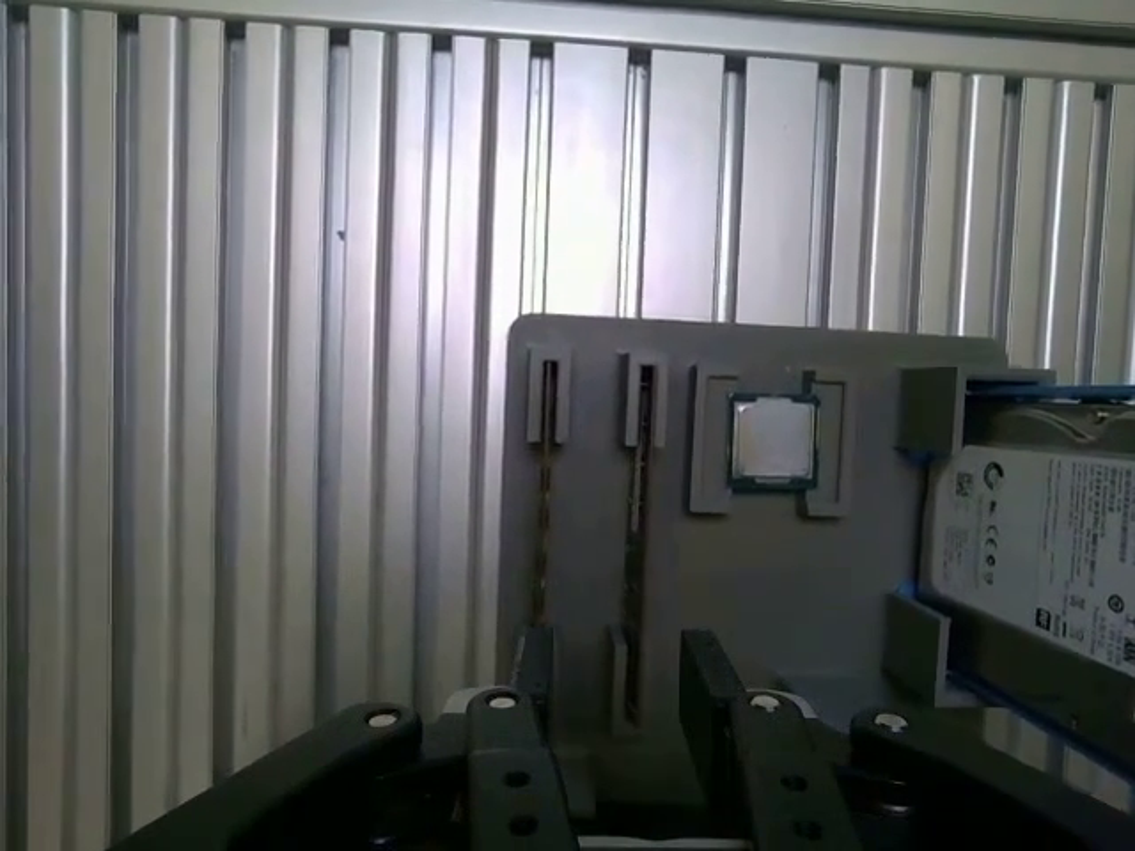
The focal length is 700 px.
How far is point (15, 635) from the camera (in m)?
0.276
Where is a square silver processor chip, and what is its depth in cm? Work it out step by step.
Pixel: (774, 426)
Edge pixels: (771, 487), (774, 395)
Span in pixels = √((774 - 771)² + (487 - 395)²) = 92 px
Real span ≈ 3.6 cm
Depth = focal length × real span / span in pixels = 700 × 3.6 / 92 = 27.4 cm
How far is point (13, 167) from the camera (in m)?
0.268
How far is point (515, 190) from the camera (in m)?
0.279
